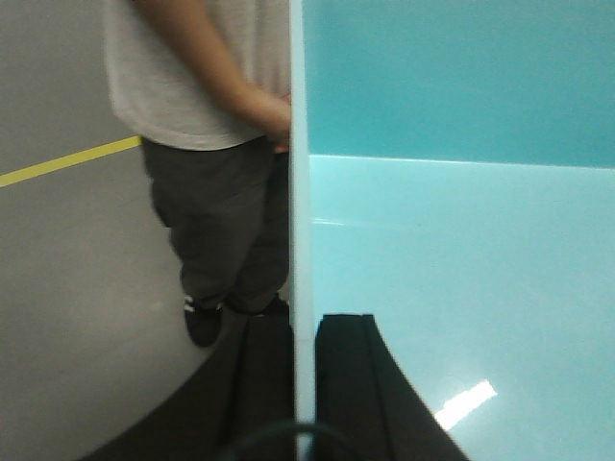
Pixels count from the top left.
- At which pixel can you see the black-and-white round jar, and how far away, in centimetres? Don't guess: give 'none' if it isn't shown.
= none
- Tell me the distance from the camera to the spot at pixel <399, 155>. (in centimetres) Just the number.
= 24.7
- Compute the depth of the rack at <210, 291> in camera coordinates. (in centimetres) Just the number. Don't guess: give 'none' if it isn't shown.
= none
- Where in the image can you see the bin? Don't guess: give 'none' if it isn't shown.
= <461, 260>
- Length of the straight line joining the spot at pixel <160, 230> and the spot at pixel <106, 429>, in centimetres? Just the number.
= 57.9
